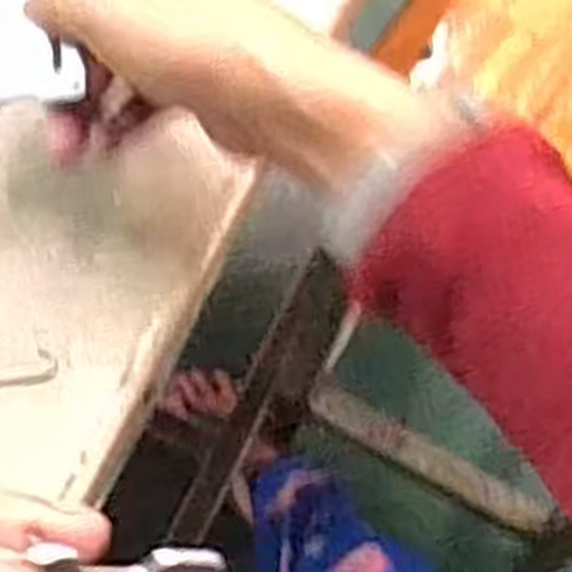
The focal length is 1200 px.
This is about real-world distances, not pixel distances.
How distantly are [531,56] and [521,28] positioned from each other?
18 mm

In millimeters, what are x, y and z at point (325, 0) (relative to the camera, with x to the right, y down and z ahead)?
(16, -118, 493)

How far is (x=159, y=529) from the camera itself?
1084mm

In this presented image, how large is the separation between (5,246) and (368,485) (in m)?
0.686

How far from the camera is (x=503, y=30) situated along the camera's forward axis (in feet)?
2.237

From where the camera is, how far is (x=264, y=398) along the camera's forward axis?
1.099 meters

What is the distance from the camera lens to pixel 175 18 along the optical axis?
0.345 meters

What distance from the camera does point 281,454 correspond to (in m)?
1.098

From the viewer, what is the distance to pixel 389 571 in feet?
2.841

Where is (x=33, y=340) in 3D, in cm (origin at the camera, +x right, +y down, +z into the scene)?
(-9.3, 2.0, 43.7)

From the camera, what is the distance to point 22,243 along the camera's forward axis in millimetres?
452

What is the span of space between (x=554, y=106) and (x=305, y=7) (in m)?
0.229

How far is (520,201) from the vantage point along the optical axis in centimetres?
31.1

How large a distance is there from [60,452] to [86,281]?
6.7 cm

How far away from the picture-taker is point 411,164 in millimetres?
324

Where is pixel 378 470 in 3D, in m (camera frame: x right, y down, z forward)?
(0.083, 0.165, 1.080)
